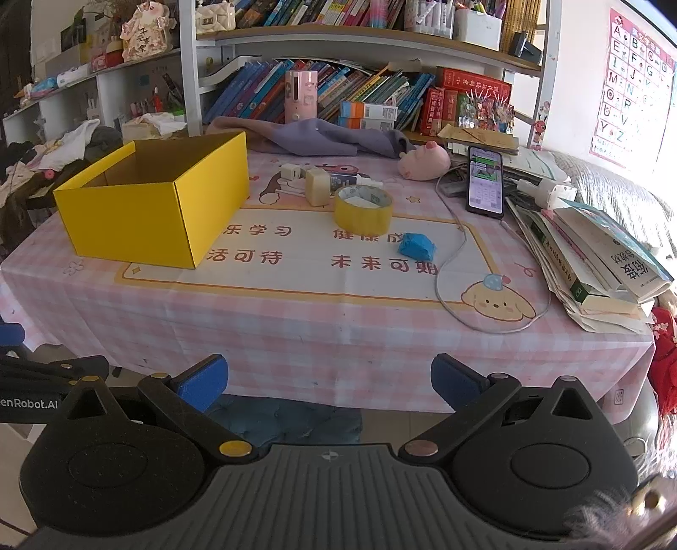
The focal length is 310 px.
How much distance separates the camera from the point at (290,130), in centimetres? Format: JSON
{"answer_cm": 65.5}
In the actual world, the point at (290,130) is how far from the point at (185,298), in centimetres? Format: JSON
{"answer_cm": 49.5}
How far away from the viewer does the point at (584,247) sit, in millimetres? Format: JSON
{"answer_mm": 348}
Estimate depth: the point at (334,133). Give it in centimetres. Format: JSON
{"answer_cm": 67.8}
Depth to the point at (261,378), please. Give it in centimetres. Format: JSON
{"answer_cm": 38.9}
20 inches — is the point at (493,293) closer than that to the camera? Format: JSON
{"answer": true}
